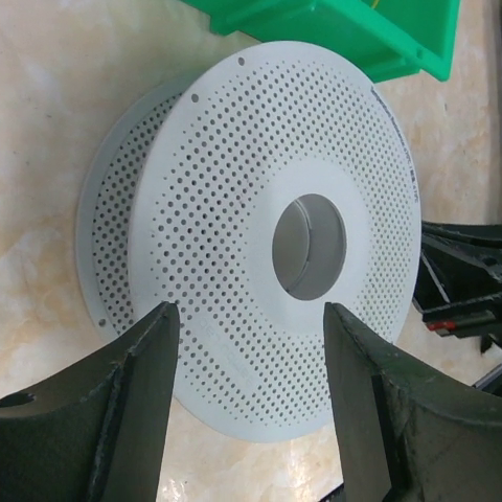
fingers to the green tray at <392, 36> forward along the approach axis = 15.8 cm
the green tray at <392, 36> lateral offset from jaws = Right by 7.4 cm
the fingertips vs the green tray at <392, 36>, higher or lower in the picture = Lower
